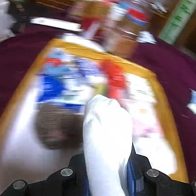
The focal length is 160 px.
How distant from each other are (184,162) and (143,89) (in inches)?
6.48

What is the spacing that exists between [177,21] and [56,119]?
1514 millimetres

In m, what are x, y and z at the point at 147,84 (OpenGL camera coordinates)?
(0.106, 0.029, -0.324)

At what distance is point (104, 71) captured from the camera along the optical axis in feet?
0.975

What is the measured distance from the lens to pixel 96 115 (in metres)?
0.109

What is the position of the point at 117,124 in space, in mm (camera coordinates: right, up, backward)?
(13, -18, -104)

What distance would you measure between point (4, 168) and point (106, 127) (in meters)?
0.133

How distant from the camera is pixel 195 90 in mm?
481

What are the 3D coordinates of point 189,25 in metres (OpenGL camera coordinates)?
(0.814, 0.658, -1.141)

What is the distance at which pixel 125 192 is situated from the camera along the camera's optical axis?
75 millimetres

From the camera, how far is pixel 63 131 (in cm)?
16.8

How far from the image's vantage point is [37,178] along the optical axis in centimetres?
15.1

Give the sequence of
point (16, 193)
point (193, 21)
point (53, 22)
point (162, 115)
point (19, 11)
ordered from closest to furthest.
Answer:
point (16, 193) → point (162, 115) → point (53, 22) → point (19, 11) → point (193, 21)

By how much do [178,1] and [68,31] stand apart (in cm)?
112.1

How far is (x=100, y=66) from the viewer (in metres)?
0.303

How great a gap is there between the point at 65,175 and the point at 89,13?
410mm

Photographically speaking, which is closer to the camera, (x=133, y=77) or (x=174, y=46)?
(x=133, y=77)

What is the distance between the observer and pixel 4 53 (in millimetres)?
263

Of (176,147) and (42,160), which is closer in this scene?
(42,160)

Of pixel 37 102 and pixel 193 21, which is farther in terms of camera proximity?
pixel 193 21

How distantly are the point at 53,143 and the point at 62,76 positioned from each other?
0.369 feet

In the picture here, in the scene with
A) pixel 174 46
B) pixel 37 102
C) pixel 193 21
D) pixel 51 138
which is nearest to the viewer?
pixel 51 138

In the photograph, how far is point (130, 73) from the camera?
0.336m
